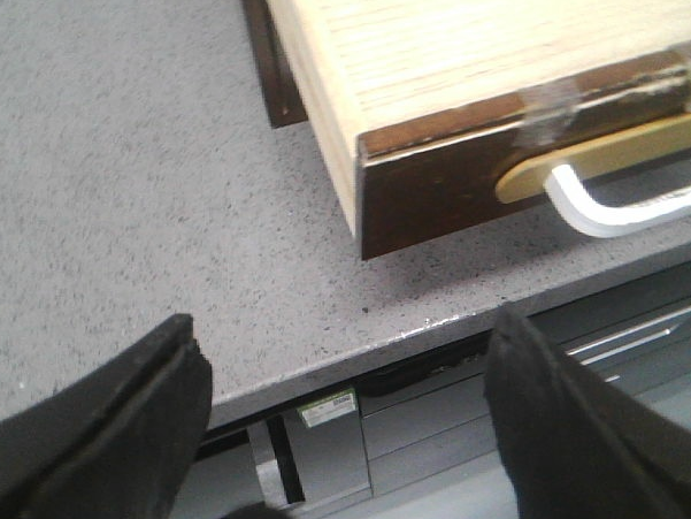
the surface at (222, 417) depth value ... 34.5 centimetres
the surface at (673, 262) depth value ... 36.3 centimetres
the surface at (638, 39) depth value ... 27.9 centimetres
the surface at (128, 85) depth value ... 44.4 centimetres
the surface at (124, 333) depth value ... 34.3 centimetres
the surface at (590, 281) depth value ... 34.8 centimetres
